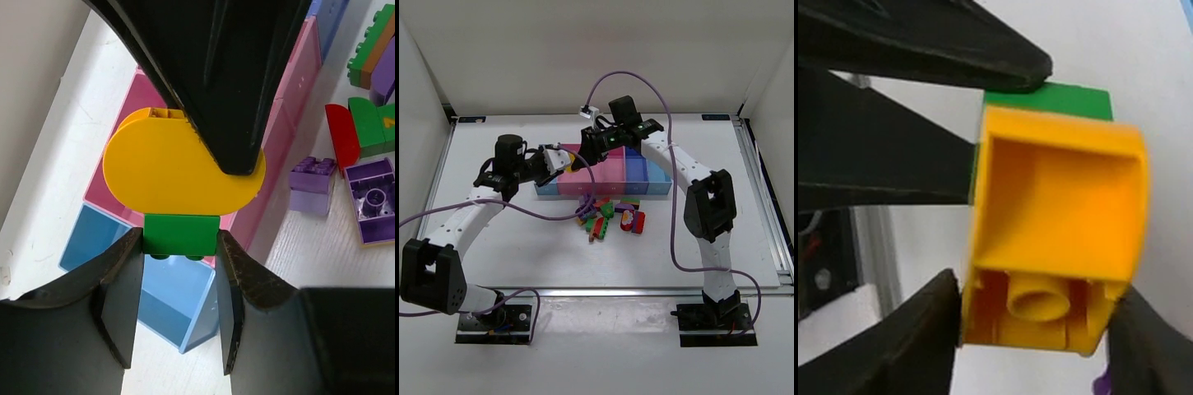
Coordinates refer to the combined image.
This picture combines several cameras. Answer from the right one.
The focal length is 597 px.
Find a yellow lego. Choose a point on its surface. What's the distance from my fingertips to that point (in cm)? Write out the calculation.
Where the fingertips would meet: at (1034, 284), depth ≈ 14.9 cm
Yellow lego: at (1056, 227), depth ≈ 11.3 cm
Forward = object depth - fingertip depth = 11.3 - 14.9 = -3.6 cm
Right of the fingertips ≈ 0.6 cm
Down from the fingertips ≈ -1.5 cm
Straight-line distance = √(forward² + right² + down²) = √((-3.6)² + 0.6² + (-1.5)²) = 3.9 cm
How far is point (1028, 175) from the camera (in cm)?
11.4
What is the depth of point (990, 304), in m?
0.13
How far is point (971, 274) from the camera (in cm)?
11.6
